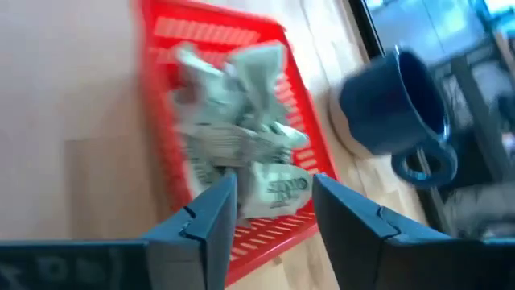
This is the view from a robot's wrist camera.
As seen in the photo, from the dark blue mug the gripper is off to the left.
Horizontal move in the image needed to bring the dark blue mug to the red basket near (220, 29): left.
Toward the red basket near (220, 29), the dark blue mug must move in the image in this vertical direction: up.
